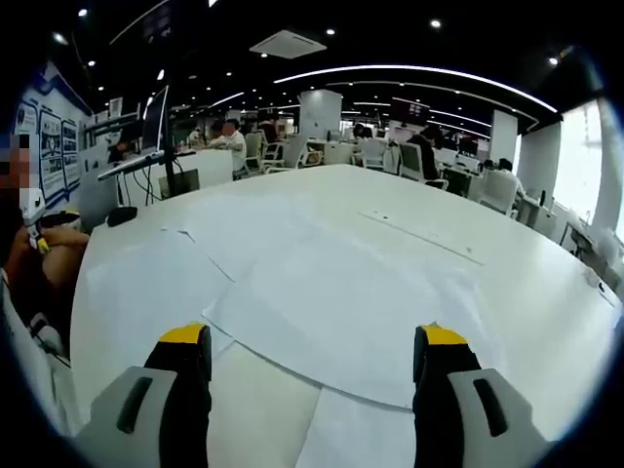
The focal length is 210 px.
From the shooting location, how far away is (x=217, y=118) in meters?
4.660

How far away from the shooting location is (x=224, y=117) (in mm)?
4566

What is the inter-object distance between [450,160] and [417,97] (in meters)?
3.560

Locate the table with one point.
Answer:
[546, 292]

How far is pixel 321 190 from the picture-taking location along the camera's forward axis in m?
0.580

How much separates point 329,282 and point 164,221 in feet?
1.255

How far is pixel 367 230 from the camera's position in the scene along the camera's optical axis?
1.212 feet

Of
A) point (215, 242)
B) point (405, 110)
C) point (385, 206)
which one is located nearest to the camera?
point (215, 242)

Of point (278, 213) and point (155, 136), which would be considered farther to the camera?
point (155, 136)

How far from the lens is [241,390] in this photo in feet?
0.394

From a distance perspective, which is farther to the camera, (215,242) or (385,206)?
(385,206)

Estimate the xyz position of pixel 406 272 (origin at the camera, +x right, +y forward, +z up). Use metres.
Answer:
(0.130, 0.261, -0.050)

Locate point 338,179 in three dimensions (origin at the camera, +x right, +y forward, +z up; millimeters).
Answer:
(97, 725, 207)

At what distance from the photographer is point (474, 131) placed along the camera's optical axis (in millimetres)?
3866

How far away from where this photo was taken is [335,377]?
0.136m

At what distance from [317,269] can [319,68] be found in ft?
16.637

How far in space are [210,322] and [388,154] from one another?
3.887 meters

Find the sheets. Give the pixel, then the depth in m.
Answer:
(341, 302), 0.213 m

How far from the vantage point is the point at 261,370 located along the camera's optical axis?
0.458 ft
